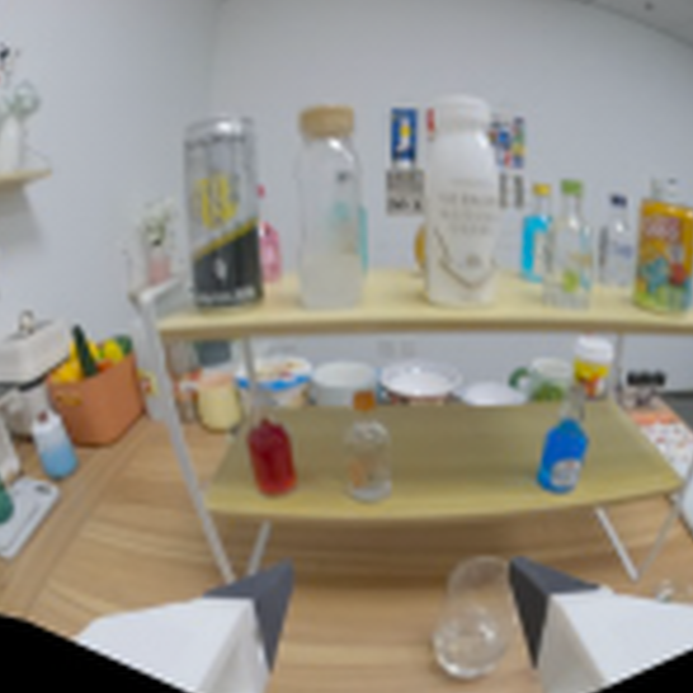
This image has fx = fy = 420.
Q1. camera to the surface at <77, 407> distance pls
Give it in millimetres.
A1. 676 millimetres.

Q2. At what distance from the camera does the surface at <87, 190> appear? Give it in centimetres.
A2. 105.5 centimetres.

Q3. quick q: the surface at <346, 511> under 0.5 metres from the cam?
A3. Yep.

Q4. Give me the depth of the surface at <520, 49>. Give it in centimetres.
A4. 159.4 centimetres.

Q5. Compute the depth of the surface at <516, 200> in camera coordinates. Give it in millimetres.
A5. 1885 millimetres.

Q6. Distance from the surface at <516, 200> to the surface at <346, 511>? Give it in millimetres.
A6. 1987 millimetres.

